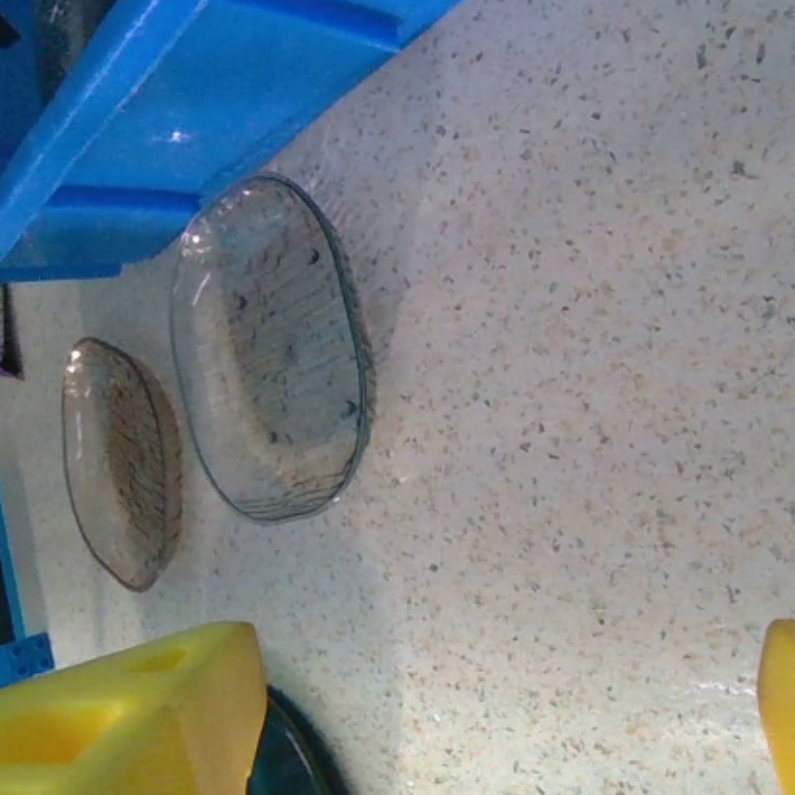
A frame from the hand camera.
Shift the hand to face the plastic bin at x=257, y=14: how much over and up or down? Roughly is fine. 7 cm to the left, then 7 cm up
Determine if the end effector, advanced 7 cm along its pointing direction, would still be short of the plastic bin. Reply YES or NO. YES
